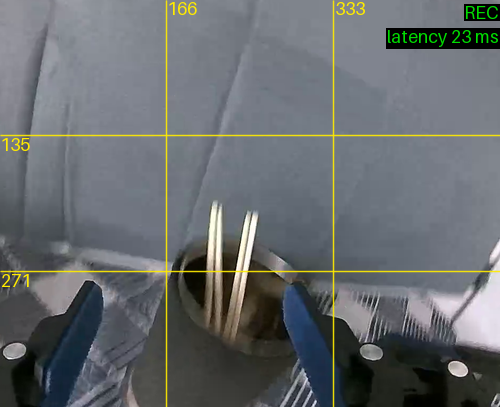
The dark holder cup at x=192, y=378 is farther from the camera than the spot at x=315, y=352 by 9.4 centimetres.
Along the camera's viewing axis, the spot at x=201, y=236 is 41.5 centimetres out.
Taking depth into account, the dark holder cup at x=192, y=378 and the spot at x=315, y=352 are 12.8 centimetres apart.
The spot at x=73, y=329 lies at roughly 8.2 centimetres from the camera.
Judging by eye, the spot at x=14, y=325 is 24.9 centimetres from the camera.
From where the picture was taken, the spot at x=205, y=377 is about 18.2 centimetres away.
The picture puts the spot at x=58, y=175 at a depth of 32.2 centimetres.
